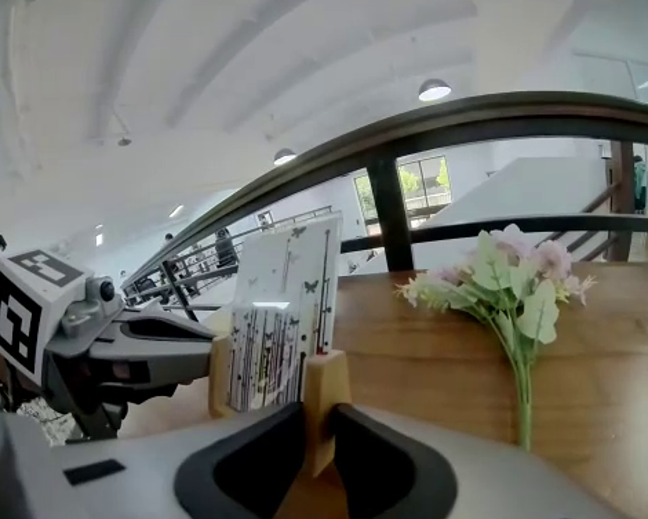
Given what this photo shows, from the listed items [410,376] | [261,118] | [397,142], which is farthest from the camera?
[261,118]

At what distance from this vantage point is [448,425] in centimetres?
9.9

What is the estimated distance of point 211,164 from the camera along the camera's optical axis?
4482 millimetres

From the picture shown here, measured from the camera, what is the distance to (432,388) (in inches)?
5.24

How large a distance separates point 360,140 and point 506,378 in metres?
0.43

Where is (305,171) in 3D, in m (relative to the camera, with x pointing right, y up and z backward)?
(-0.042, 0.203, -0.475)

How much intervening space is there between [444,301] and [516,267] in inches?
3.37

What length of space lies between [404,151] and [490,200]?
157.4 cm

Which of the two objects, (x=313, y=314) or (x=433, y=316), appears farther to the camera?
(x=433, y=316)

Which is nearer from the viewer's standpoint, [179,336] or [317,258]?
[317,258]

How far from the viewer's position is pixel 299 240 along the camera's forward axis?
0.12 metres

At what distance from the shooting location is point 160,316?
0.536 feet

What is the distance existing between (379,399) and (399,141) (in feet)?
1.36

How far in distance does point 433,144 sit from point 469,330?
329 millimetres

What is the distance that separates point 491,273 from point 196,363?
0.909ft

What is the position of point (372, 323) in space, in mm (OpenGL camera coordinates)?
(63, -81, -253)

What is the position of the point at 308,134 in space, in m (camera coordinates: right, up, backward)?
(-0.451, 3.665, -5.839)

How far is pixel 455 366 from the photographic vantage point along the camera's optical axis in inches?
5.73

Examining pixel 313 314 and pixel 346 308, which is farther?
pixel 346 308

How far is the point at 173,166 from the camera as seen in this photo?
383.9 cm

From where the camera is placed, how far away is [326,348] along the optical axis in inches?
3.85

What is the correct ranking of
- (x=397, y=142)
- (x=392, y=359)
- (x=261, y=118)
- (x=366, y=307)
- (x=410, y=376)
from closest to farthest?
(x=410, y=376)
(x=392, y=359)
(x=366, y=307)
(x=397, y=142)
(x=261, y=118)

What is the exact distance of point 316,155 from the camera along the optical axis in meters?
0.45
